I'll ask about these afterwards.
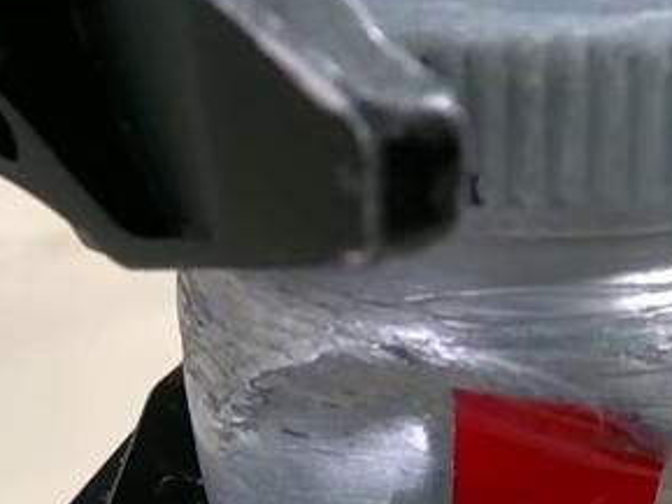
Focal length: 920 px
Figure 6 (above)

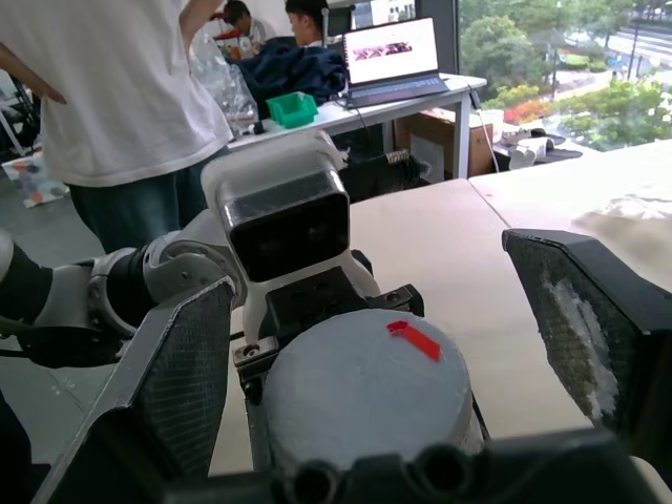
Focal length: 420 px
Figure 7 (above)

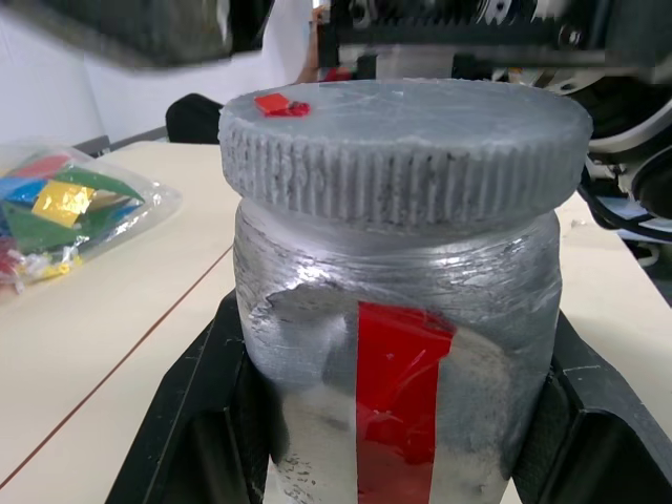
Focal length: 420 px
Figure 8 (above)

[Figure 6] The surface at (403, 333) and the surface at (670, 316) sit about 16 millimetres from each other.
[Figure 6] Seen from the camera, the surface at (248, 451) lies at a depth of 61 millimetres.
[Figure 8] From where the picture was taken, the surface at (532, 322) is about 57 millimetres away.
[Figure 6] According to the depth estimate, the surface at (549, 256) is 52 millimetres from the camera.
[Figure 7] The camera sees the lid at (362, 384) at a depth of 88 millimetres.
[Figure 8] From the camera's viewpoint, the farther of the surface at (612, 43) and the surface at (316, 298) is the surface at (612, 43).
